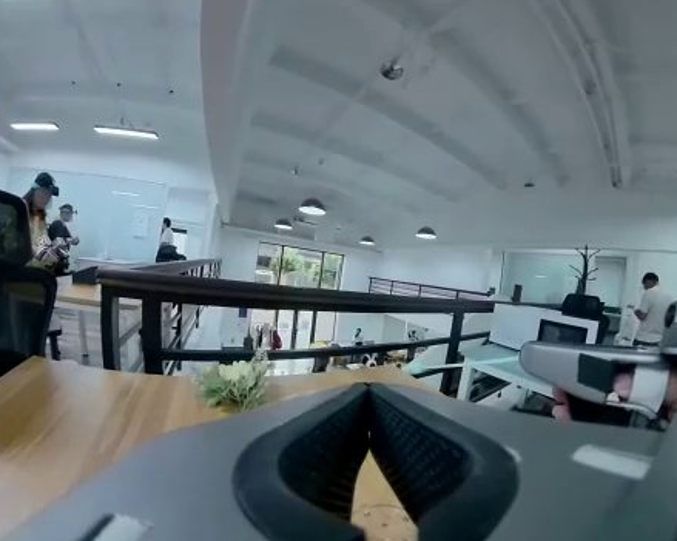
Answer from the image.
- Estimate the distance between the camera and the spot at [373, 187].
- 5.83 m.
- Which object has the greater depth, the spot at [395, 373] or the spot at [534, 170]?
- The spot at [534, 170].
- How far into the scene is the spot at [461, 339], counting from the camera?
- 1.22 m.
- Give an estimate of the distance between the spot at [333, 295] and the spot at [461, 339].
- 0.87 m.
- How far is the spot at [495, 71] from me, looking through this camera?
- 1.86 m.
